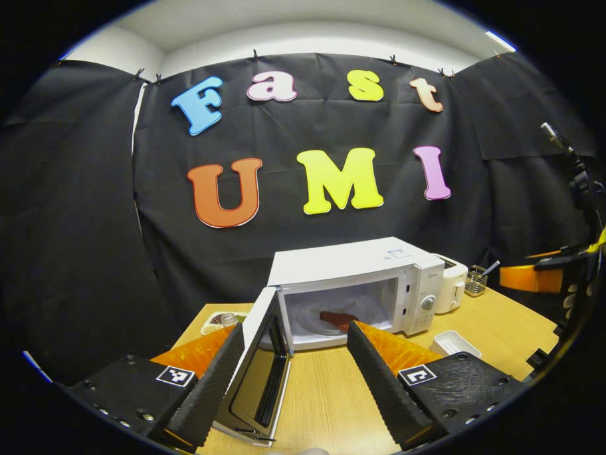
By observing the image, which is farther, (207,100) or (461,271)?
(207,100)

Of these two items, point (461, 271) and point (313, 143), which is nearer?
point (461, 271)

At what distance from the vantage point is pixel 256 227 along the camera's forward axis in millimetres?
817

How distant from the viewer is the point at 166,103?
68.0cm

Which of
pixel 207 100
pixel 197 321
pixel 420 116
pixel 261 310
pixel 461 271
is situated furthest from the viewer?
pixel 420 116

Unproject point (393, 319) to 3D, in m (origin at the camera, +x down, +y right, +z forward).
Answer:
(0.260, 0.228, 0.453)

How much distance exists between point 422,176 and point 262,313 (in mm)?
917

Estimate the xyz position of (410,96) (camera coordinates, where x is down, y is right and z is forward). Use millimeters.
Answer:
(-779, 560, 802)

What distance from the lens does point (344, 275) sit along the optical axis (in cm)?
40.8

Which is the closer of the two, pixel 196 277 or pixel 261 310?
pixel 261 310

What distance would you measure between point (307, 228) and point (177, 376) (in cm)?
79.7

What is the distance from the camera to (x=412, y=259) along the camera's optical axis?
0.44m

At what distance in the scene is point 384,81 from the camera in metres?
0.79

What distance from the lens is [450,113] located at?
0.78 m

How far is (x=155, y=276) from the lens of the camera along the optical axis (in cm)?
73.1

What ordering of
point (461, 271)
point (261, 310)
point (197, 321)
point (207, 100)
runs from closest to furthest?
point (261, 310) → point (461, 271) → point (197, 321) → point (207, 100)

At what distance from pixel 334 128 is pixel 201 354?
3.095ft

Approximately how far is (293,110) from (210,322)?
0.99 m

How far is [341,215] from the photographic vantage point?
85.7 cm

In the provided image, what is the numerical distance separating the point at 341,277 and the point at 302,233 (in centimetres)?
45.9

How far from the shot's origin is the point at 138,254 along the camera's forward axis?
2.179 feet

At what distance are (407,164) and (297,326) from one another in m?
0.87

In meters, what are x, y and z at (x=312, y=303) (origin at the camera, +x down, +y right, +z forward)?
(0.267, 0.031, 0.623)
